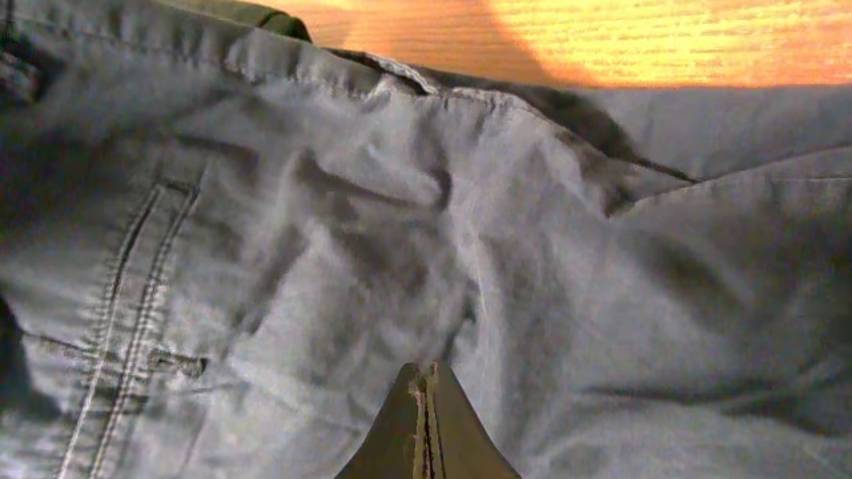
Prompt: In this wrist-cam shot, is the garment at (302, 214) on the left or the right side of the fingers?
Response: left

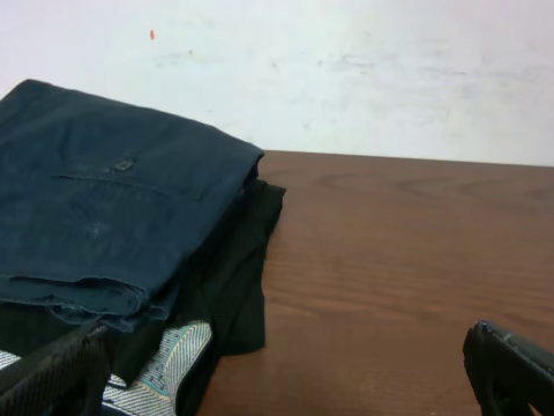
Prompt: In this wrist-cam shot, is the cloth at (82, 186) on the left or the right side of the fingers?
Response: left

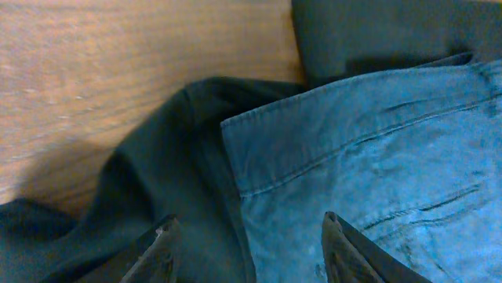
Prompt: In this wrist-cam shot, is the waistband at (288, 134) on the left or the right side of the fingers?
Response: right

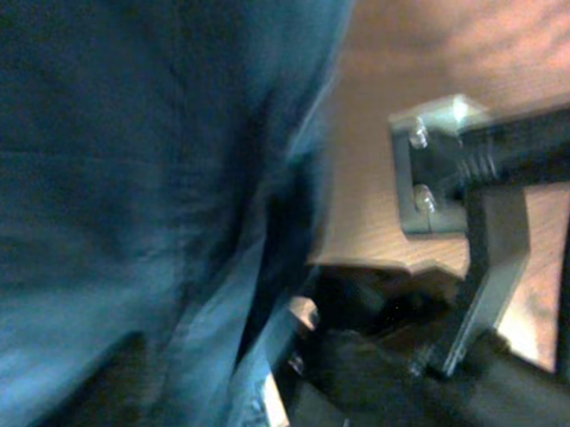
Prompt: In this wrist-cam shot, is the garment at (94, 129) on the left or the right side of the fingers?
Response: left

